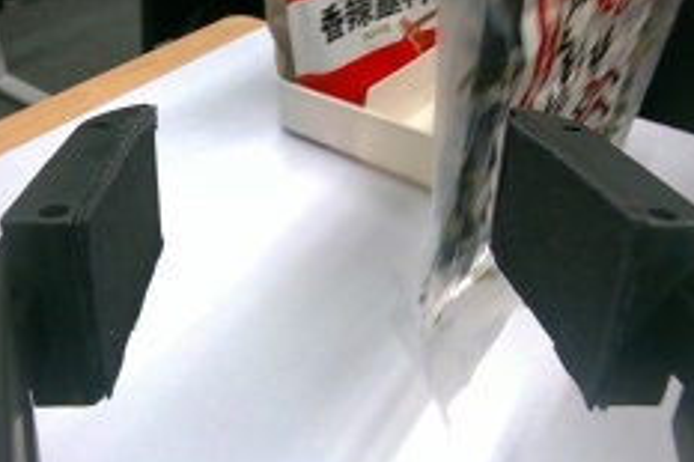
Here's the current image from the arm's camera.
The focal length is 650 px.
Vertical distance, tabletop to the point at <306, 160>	0.00 m
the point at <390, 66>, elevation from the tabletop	0.06 m
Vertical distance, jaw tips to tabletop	0.21 m
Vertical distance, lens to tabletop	0.27 m
